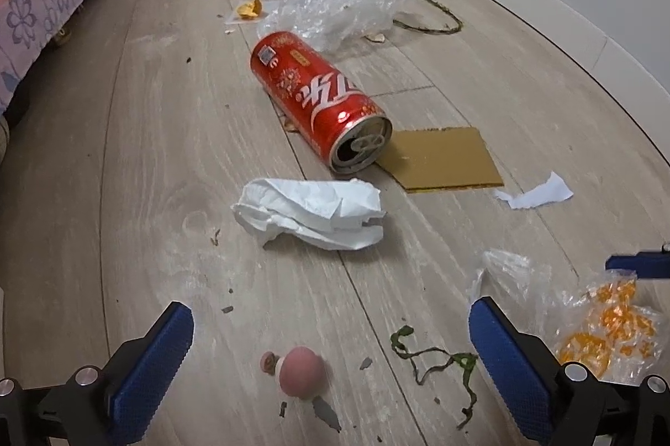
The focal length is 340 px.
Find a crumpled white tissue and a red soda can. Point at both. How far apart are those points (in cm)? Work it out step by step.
Crumpled white tissue: at (314, 214), depth ≈ 18.6 cm
Red soda can: at (320, 101), depth ≈ 23.0 cm
Offset in the image plane ≈ 7.8 cm
Depth offset = 23.0 - 18.6 = 4.4 cm
Straight-line distance = √(offset in the image plane² + depth offset²) = √(7.8² + 4.4²) = 9.0 cm
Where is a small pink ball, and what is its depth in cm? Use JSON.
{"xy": [301, 371], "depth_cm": 17.2}
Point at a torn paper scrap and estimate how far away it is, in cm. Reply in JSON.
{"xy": [535, 195], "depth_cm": 25.1}
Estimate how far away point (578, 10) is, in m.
0.362
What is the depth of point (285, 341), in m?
0.186
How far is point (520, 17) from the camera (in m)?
0.481
